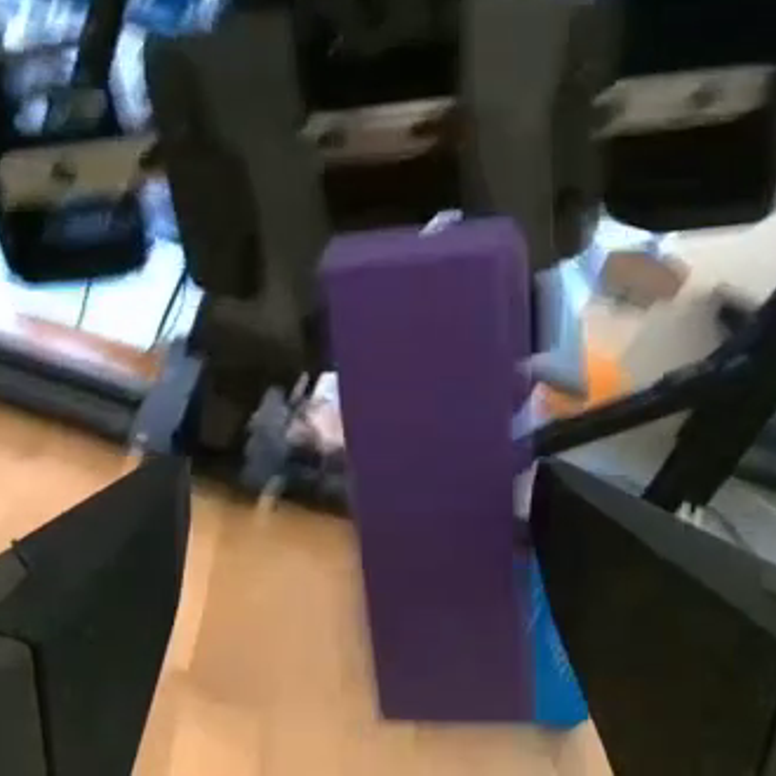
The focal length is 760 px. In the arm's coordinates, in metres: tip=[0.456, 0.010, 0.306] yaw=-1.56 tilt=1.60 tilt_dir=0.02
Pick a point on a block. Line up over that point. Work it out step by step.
Block: pixel (433, 471)
Where the gripper would land: (364, 492)
Offset right in the picture ≈ 0.007 m
Offset up in the picture ≈ -0.003 m
Picture right, in the arm's axes = (cos(yaw), sin(yaw)) = (cos(-1.56), sin(-1.56)) = (0.011, -1.000)
Picture up, in the arm's axes = (-sin(yaw), cos(yaw)) = (1.000, 0.011)
Move = offset right × picture right + offset up × picture up = 0.007 × (0.011, -1.000) + (-0.003) × (1.000, 0.011) = (-0.003, -0.007) m
Target = tip + move = (0.456, 0.010) + (-0.003, -0.007) = (0.453, 0.003) m
Distance to move = √((-0.003)² + (-0.007)²) = 0.008 m
Already lined up (within 0.02 m)? 0.008 < 0.02, so yes
